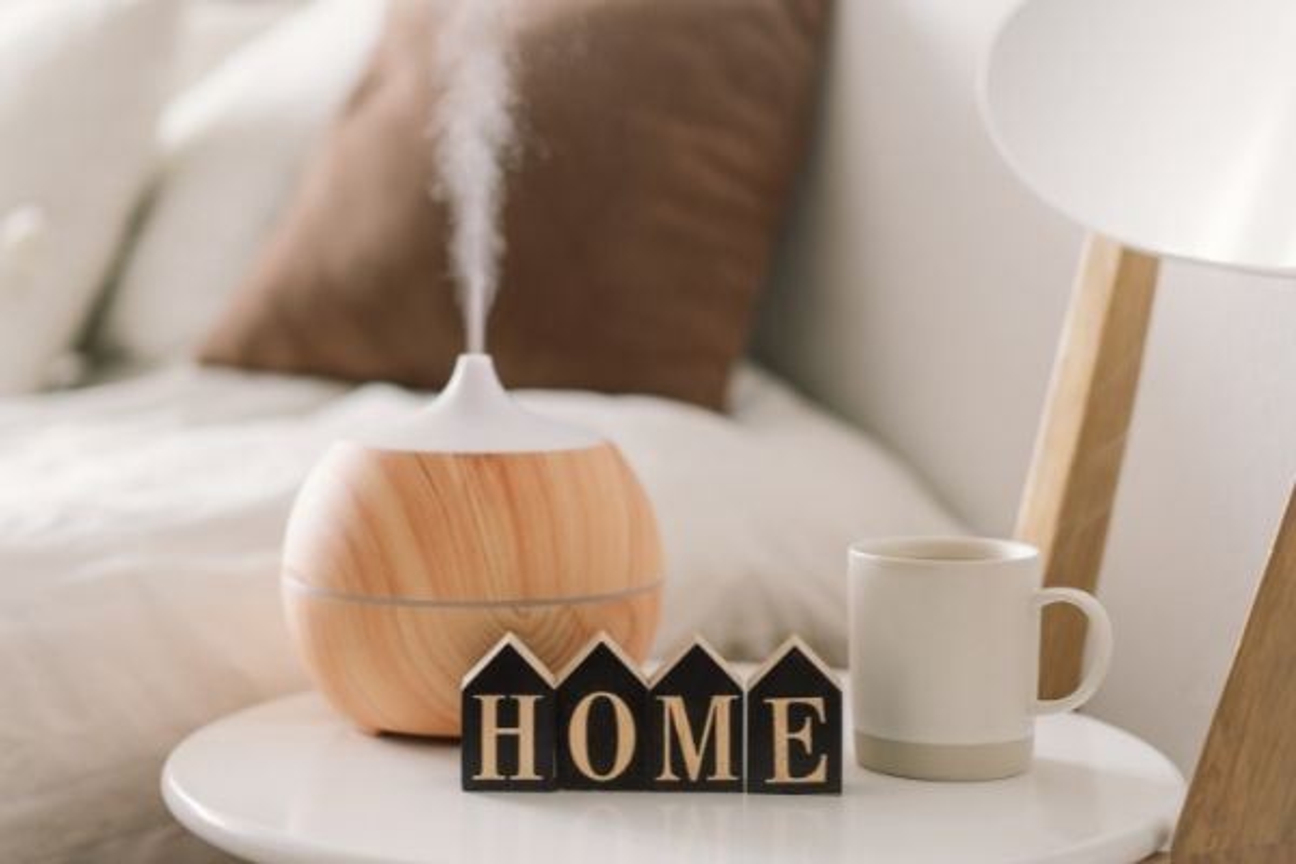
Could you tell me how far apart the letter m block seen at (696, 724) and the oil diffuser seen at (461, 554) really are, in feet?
Around 0.4 ft.
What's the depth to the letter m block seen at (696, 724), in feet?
Around 3.8 ft.
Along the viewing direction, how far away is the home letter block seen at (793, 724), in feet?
Around 3.8 ft.
